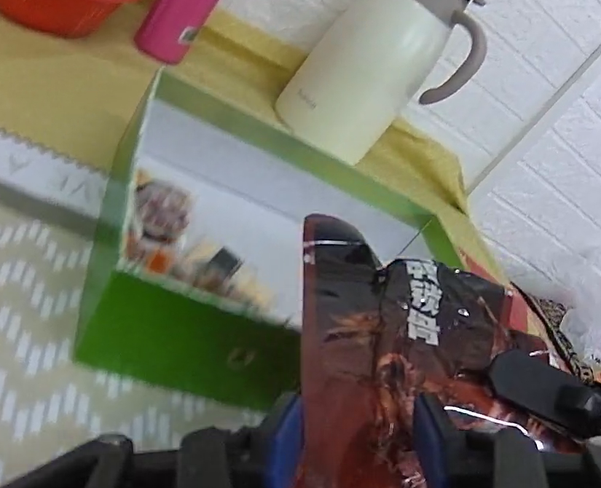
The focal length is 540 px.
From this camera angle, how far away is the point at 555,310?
1027mm

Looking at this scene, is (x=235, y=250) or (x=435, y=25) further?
(x=435, y=25)

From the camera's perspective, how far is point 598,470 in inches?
2.98

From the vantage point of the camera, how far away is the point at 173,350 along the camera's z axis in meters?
0.243

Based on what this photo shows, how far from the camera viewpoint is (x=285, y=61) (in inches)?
26.48

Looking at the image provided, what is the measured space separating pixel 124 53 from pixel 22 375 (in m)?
0.401

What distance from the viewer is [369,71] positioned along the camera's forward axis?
0.589 m

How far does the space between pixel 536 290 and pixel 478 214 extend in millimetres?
295

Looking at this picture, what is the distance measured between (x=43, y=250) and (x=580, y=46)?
0.785 metres

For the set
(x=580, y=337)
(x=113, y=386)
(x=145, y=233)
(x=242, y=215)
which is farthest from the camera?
(x=580, y=337)

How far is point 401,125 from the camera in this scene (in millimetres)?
756

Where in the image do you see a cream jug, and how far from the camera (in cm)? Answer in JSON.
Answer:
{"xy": [391, 57], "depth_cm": 58.0}

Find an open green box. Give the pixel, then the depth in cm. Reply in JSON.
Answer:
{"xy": [178, 328], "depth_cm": 23.4}

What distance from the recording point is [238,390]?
27.0 cm

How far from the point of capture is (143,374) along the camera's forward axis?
25.2 centimetres

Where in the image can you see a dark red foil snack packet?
(376, 343)

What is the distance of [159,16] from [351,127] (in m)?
0.256

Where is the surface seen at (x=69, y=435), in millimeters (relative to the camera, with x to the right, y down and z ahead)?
(-103, 81, 212)

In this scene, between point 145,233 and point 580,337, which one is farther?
point 580,337

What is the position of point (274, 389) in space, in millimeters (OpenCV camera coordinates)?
(-14, 74, 274)
